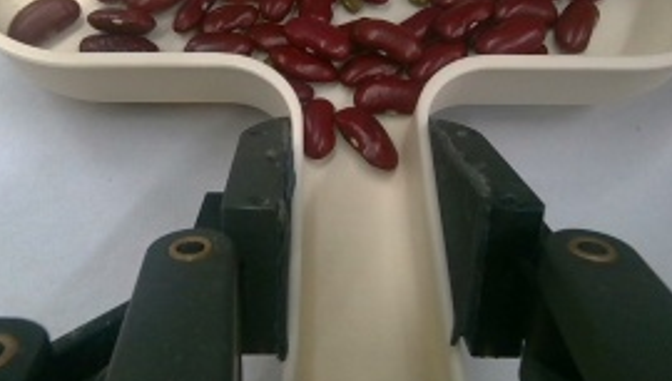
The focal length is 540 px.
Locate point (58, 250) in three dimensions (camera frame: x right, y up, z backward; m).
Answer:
(-0.061, -0.013, -0.115)

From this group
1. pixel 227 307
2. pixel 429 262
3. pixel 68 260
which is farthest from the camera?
pixel 68 260

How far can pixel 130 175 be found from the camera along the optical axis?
0.122 meters

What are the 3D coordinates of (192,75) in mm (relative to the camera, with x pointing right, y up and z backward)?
(-26, 21, -95)

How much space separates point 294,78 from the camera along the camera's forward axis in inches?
4.42

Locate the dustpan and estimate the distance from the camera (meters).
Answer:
(359, 357), 0.089 meters

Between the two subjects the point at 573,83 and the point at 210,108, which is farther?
the point at 210,108

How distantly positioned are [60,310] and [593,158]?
0.125 meters

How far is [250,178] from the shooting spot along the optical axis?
0.259 ft

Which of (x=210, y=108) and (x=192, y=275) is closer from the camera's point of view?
(x=192, y=275)

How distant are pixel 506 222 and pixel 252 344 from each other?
3.7cm

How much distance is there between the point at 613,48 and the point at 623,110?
18 mm

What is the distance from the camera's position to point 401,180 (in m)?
0.101

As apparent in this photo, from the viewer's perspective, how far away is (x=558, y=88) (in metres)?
0.104

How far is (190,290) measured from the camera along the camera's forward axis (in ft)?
0.197

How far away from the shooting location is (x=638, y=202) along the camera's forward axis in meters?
0.129

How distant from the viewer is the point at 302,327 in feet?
0.298

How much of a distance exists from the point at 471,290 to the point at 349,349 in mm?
26
